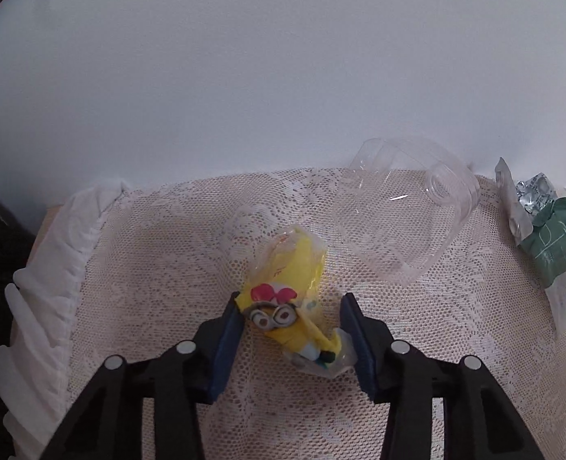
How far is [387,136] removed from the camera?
0.509ft

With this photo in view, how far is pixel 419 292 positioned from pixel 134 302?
0.162 meters

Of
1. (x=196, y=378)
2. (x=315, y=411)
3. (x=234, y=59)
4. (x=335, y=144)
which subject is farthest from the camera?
(x=335, y=144)

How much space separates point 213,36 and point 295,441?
0.662 feet

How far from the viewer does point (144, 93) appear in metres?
0.120

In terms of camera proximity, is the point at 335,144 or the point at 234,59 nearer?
the point at 234,59

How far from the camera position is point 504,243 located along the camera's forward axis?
0.135 m

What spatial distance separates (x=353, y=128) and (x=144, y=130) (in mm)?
140

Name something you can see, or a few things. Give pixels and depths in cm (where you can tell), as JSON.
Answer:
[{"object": "white wall", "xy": [296, 77], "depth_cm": 12.3}, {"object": "yellow cartoon-print plastic snack wrapper", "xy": [291, 301], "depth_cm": 9.9}, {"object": "pale pink lace cloth", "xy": [438, 342]}]

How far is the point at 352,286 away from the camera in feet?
0.411

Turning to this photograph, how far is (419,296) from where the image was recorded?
120 millimetres

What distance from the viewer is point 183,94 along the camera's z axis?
0.126 metres

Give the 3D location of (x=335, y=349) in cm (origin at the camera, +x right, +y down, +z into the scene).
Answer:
(1.9, 4.5, 8.5)

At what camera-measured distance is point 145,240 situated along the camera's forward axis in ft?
0.481

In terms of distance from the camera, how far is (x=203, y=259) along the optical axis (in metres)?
0.137

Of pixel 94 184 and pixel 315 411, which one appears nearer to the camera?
pixel 315 411

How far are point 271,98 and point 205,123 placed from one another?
1.76 inches

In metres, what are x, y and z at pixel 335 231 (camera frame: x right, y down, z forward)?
(0.031, 0.001, 0.144)
